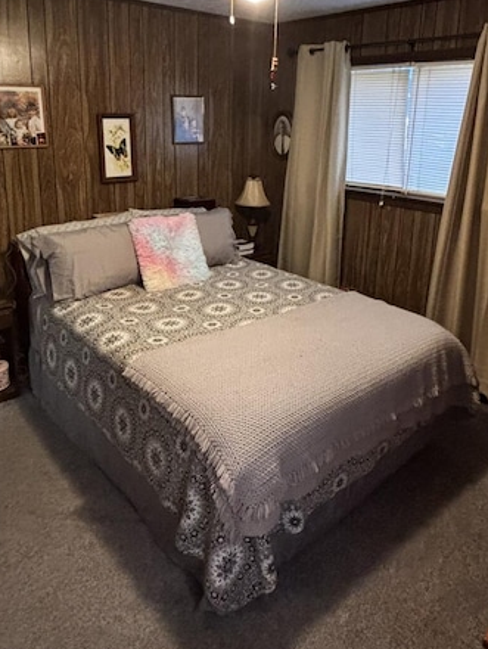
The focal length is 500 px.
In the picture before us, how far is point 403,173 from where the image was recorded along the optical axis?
10.9ft

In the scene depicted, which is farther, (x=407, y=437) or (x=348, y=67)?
(x=348, y=67)

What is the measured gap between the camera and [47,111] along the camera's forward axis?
2957 mm

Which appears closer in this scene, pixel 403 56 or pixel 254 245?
pixel 403 56

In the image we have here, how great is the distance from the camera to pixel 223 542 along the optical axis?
1.77 metres

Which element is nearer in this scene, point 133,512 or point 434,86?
point 133,512

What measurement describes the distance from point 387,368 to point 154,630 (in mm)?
1249

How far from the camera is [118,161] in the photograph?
334 centimetres

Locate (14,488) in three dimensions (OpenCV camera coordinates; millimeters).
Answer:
(-1046, 712, 2462)

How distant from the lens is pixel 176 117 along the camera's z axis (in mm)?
3513

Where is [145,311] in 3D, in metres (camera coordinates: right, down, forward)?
(-0.51, -0.09, 2.63)

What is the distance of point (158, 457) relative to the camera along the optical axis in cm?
199

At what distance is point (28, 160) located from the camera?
3002 mm

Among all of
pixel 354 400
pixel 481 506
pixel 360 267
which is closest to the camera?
pixel 354 400

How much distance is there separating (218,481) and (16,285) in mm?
2020

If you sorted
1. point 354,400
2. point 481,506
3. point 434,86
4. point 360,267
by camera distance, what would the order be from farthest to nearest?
point 360,267 → point 434,86 → point 481,506 → point 354,400

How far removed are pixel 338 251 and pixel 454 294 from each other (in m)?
0.94

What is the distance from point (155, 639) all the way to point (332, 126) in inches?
120

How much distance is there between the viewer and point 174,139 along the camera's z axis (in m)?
3.58

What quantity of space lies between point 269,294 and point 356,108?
5.39ft

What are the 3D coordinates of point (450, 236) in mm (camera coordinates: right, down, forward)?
(1267, -562, 3033)

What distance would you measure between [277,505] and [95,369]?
3.41 ft

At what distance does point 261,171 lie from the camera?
4.17m
